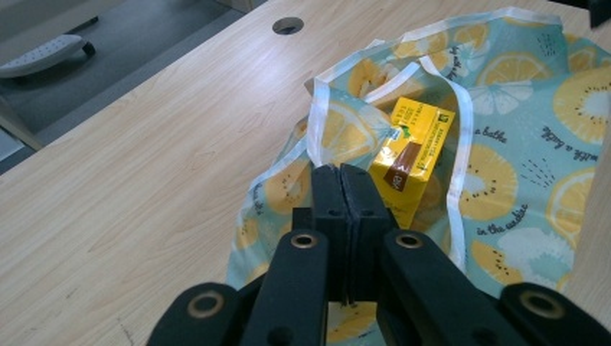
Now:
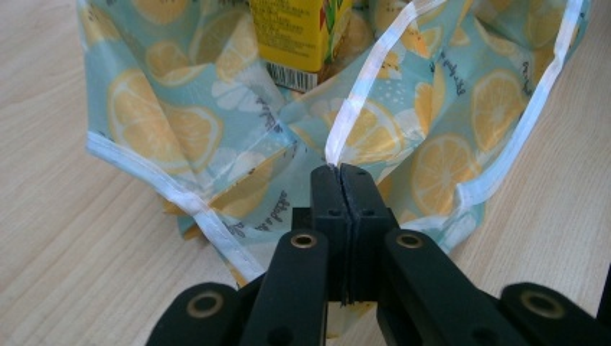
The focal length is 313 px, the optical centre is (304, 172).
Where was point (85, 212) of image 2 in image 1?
hidden
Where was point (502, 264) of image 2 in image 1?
out of view
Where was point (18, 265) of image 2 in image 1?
out of view
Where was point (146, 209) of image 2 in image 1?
hidden
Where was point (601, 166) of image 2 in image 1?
out of view
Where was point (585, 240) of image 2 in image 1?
out of view
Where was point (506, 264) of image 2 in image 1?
out of view
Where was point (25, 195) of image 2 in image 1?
hidden
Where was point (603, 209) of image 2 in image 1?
out of view
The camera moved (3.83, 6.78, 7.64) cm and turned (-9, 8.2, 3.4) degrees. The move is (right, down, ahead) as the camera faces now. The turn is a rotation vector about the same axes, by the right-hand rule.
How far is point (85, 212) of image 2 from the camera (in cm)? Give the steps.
In image 1: hidden, so can't triangulate
Estimated depth ≈ 17.9 cm
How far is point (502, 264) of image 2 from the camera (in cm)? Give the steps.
In image 1: out of view, so can't triangulate
Estimated depth ≈ 16.2 cm
